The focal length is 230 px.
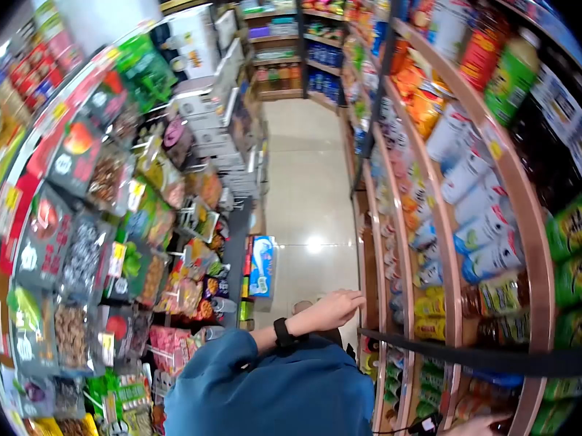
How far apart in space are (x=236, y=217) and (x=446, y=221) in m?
1.10

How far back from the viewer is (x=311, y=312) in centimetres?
37.6

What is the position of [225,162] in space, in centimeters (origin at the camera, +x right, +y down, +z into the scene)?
(-30.7, -26.2, 100.0)

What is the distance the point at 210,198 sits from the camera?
971mm

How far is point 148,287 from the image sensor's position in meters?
0.50

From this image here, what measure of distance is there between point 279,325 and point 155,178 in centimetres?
48.0

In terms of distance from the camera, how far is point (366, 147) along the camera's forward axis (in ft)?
3.45

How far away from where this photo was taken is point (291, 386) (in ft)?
0.69

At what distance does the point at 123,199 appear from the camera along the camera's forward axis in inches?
15.11

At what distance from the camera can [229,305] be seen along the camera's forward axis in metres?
1.04

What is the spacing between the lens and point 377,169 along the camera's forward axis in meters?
0.98

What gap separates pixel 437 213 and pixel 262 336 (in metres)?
0.46

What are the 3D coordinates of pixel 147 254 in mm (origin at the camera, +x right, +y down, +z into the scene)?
(-386, 97, 509)

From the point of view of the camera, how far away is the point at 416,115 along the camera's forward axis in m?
0.50

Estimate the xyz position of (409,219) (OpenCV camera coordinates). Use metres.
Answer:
(0.392, 0.003, 0.668)
